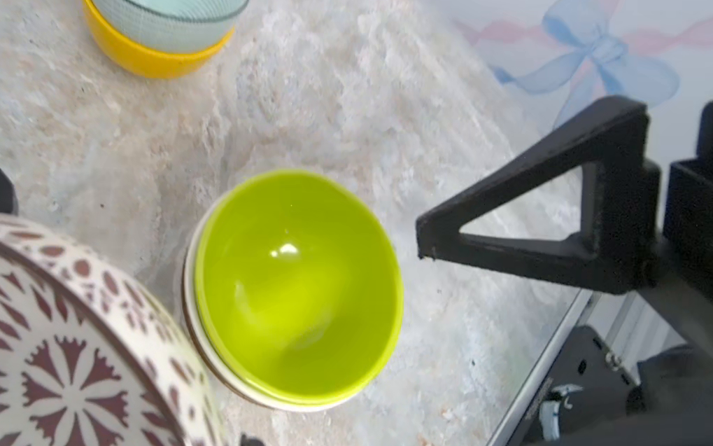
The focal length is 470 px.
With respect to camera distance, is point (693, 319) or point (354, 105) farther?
point (354, 105)

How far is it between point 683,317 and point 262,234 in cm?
17.8

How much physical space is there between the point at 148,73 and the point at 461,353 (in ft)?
0.999

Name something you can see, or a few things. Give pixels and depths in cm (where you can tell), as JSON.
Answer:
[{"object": "yellow bowl", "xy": [145, 52], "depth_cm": 26.3}, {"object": "paler bowl", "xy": [194, 325]}, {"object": "lime green bowl", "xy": [295, 287], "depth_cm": 28.8}]

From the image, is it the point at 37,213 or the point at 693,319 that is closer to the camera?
the point at 693,319

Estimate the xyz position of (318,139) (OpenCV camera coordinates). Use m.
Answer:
(-0.035, -0.065, 0.396)

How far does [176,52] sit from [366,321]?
0.627 ft

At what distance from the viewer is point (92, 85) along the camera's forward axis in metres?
0.290

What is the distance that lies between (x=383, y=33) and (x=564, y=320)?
11.74 inches

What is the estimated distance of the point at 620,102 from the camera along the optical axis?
7.71 inches

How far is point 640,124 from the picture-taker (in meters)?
0.189

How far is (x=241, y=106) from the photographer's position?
361mm

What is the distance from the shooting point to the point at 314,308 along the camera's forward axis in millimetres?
289

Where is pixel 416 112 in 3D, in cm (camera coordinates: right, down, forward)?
(5.2, -10.1, 48.1)

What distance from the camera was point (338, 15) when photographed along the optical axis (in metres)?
0.468

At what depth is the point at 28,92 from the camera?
26.1 centimetres

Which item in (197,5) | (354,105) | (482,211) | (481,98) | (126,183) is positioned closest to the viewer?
(482,211)

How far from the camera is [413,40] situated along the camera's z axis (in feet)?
1.707
